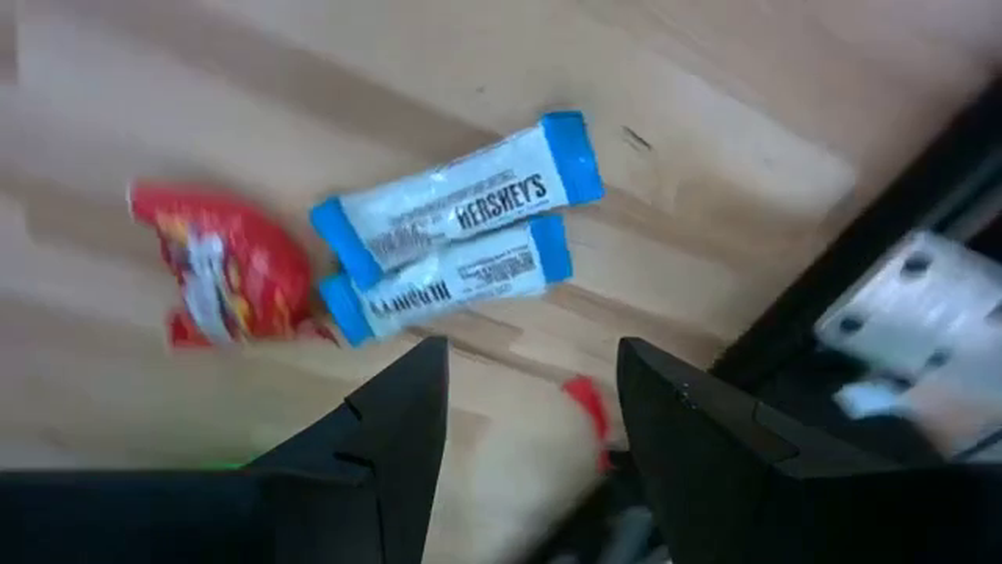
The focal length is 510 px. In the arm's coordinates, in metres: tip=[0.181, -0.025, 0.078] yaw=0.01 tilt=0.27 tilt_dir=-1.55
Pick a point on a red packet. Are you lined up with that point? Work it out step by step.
Red packet: at (227, 282)
Going straight down, the gripper lands at: (530, 203)
Error right in the image ≈ -0.097 m
Error up in the image ≈ -0.016 m
Image right, in the arm's axes = (cos(yaw), sin(yaw)) = (cos(0.01), sin(0.01)) = (1.000, 0.010)
Image up, in the arm's axes = (-sin(yaw), cos(yaw)) = (-0.010, 1.000)
Move = error right × image right + error up × image up = -0.097 × (1.000, 0.010) + (-0.016) × (-0.010, 1.000) = (-0.097, -0.017) m
New position = tip + move = (0.181, -0.025) + (-0.097, -0.017) = (0.084, -0.042) m
Length of the move = √((-0.097)² + (-0.017)²) = 0.098 m
Lined up (within 0.02 m)? 0.098 ≥ 0.02, so no
